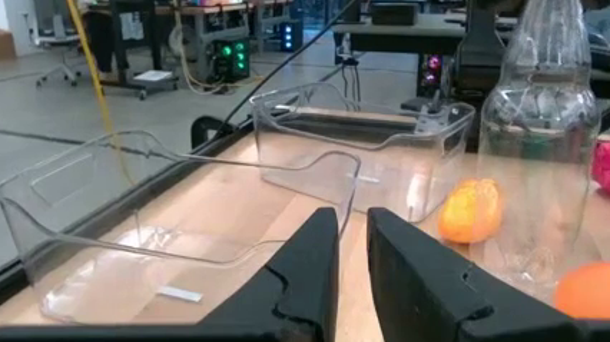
Input: Tell me if point x=165, y=163 is beyond 940 millimetres from the camera.
A: Yes
B: No
Output: B
Input: Tell me if point x=347, y=239 is beyond 920 millimetres from the camera.
A: Yes
B: No
Output: B
Input: Tell me if point x=156, y=76 is beyond 8000 millimetres from the camera.
A: Yes
B: No
Output: B
Input: Tell me if point x=133, y=308 is beyond 700 millimetres from the camera.
A: Yes
B: No
Output: B
Input: Tell me if point x=431, y=299 is beyond 200 millimetres from the camera.
A: No
B: Yes
Output: A
Input: Tell me if point x=39, y=93 is beyond 7400 millimetres from the camera.
A: No
B: Yes
Output: A
Input: Point x=321, y=158 is how far from the camera?
A: 296 millimetres
B: 524 millimetres
Output: B
